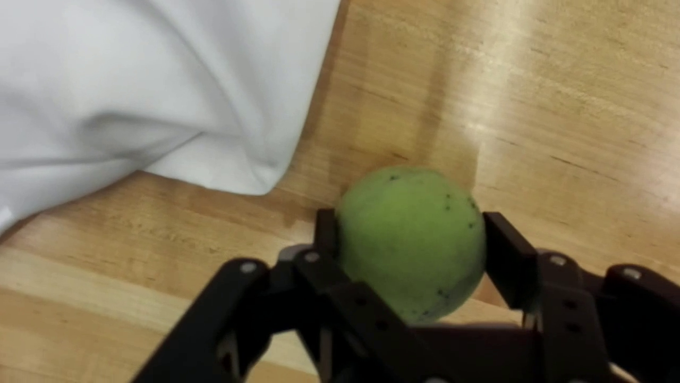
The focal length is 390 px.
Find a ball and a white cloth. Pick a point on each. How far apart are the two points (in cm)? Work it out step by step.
Ball: pixel (411, 239), depth ~ 13.7 cm
White cloth: pixel (185, 80), depth ~ 14.9 cm
Gap in the image plane ~ 10.3 cm
Depth gap = 14.9 - 13.7 = 1.2 cm
Total distance = sqrt(gap in the image plane**2 + depth gap**2) = sqrt(10.3**2 + 1.2**2) = 10.4 cm
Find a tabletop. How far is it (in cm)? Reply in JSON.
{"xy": [584, 106], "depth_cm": 17.8}
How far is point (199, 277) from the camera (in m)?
0.209
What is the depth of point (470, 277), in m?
0.142
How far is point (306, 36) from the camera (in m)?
0.151
